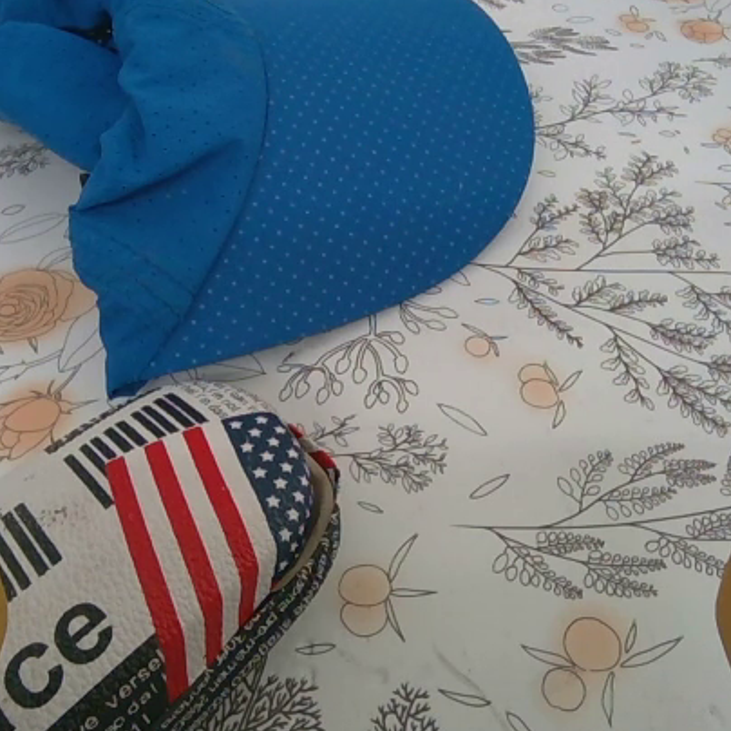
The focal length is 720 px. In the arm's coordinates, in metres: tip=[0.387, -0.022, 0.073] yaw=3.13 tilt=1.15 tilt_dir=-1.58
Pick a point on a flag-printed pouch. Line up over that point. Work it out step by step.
Flag-printed pouch: pixel (140, 576)
Spot straight below the gripper: (362, 686)
Gap right in the picture ≈ -0.037 m
Gap up in the picture ≈ 0.011 m
Picture right, in the arm's axes = (cos(yaw), sin(yaw)) = (cos(3.13), sin(3.13)) = (-1.000, 0.012)
Picture up, in the arm's axes = (-sin(yaw), cos(yaw)) = (-0.012, -1.000)
Move = gap right × picture right + gap up × picture up = -0.037 × (-1.000, 0.012) + 0.011 × (-0.012, -1.000) = (0.037, -0.011) m
Target = tip + move = (0.387, -0.022) + (0.037, -0.011) = (0.424, -0.033) m
Distance to move = √(0.037² + (-0.011)²) = 0.039 m
Lined up before moving (within 0.02 m)? 0.039 ≥ 0.02, so no
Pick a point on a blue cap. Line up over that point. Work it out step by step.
Blue cap: pixel (303, 142)
Spot straight below the gripper: (362, 686)
Gap right in the picture ≈ -0.014 m
Gap up in the picture ≈ 0.121 m
Picture right, in the arm's axes = (cos(yaw), sin(yaw)) = (cos(3.13), sin(3.13)) = (-1.000, 0.012)
Picture up, in the arm's axes = (-sin(yaw), cos(yaw)) = (-0.012, -1.000)
Move = gap right × picture right + gap up × picture up = -0.014 × (-1.000, 0.012) + 0.121 × (-0.012, -1.000) = (0.013, -0.121) m
Target = tip + move = (0.387, -0.022) + (0.013, -0.121) = (0.400, -0.143) m
Distance to move = √(0.013² + (-0.121)²) = 0.122 m
Lined up before moving (within 0.02 m)? 0.122 ≥ 0.02, so no
